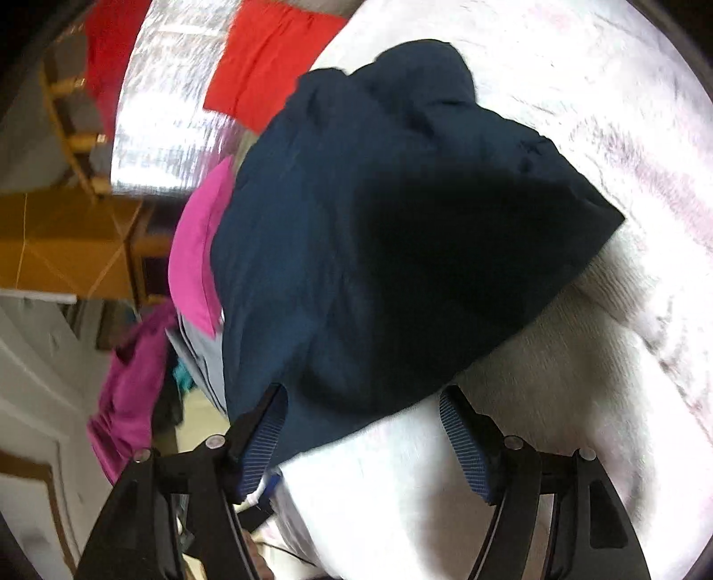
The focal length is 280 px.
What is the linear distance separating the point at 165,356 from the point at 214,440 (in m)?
0.90

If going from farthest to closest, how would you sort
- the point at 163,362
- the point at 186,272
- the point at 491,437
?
the point at 163,362, the point at 186,272, the point at 491,437

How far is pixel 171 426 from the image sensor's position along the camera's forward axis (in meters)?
0.72

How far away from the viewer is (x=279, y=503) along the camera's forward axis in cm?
34.0

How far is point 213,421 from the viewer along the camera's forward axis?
2.443 feet

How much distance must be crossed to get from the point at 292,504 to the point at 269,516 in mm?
62

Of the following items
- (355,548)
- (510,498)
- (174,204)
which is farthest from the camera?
(174,204)

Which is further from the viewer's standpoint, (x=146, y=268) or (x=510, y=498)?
(x=146, y=268)

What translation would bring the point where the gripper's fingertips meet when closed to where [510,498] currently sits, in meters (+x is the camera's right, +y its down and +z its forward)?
(0.036, 0.009, -0.080)

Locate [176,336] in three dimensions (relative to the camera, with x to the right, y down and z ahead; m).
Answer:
(-0.605, 0.075, 0.749)

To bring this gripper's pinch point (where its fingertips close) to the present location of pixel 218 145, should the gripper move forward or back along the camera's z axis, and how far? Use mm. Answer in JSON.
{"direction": "forward", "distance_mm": 617}

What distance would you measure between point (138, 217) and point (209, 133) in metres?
0.42

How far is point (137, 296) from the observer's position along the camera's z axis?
91.9cm

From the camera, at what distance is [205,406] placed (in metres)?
0.76

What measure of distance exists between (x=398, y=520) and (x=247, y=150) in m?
1.08

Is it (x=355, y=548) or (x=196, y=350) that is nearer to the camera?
(x=355, y=548)

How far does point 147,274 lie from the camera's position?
860 millimetres

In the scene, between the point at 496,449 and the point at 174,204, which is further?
the point at 174,204

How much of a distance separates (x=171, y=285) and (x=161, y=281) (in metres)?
0.48

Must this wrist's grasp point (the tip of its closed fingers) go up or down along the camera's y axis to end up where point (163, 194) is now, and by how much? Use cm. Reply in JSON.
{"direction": "up", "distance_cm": 50.8}

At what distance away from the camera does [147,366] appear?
698 mm

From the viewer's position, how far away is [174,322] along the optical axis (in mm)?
821

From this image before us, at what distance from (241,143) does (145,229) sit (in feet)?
1.57

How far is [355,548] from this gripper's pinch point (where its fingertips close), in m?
0.15

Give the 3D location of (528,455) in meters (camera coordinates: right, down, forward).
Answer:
(0.049, 0.042, 0.062)

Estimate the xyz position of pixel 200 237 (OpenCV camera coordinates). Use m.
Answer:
(-0.338, -0.161, 0.490)

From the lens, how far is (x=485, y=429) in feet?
0.26
